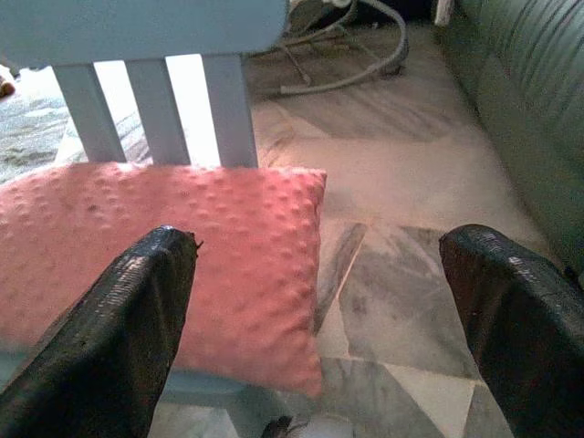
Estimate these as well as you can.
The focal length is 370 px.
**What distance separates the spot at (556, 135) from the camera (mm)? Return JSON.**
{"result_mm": 554}

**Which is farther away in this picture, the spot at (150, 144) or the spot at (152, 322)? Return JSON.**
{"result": "spot at (150, 144)"}

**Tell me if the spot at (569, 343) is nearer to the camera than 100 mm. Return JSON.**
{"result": true}

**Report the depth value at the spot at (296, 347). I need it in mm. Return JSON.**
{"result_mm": 283}

